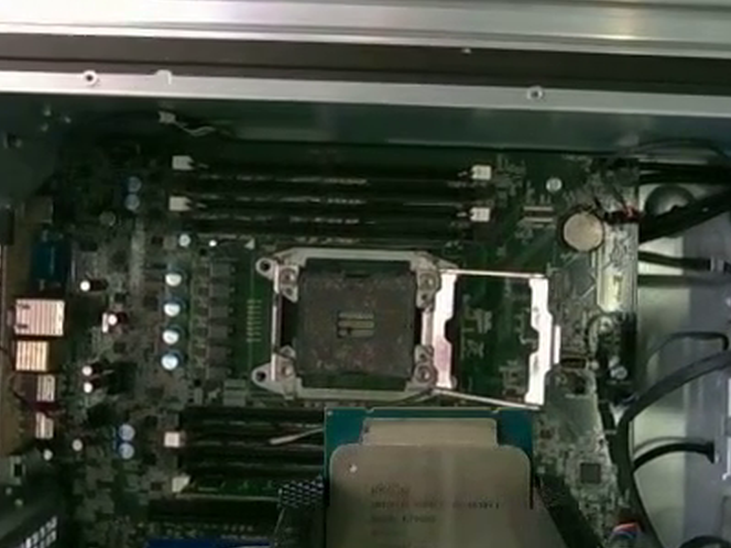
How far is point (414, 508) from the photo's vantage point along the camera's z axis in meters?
0.155

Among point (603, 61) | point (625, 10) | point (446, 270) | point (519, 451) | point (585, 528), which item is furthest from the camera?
point (625, 10)

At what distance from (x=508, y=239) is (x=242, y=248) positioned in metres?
0.135

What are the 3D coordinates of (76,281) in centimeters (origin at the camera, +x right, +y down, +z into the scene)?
(-14.6, 0.3, 37.2)

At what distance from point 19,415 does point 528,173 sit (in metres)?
0.278

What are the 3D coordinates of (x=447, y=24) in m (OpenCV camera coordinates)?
(0.045, -0.137, 0.389)

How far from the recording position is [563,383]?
372 millimetres

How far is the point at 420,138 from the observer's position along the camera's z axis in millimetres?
347

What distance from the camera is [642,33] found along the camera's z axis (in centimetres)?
38.8

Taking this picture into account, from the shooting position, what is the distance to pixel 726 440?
292mm

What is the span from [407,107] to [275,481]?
0.724ft

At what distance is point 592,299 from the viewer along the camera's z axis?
371 millimetres

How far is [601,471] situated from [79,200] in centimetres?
30.0

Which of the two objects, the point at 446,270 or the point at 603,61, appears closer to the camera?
the point at 603,61

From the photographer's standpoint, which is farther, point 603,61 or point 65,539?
point 65,539

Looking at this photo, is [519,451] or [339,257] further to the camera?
[339,257]

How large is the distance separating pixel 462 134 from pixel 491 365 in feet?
0.390

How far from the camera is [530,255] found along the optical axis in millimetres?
370

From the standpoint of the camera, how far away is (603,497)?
0.374m

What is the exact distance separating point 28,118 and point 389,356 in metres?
0.197

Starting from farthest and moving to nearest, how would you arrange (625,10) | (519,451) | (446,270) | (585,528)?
(625,10), (446,270), (519,451), (585,528)

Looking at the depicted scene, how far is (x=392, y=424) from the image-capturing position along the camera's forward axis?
0.159 meters

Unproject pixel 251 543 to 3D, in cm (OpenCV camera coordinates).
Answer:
(-5.7, 13.5, 37.5)
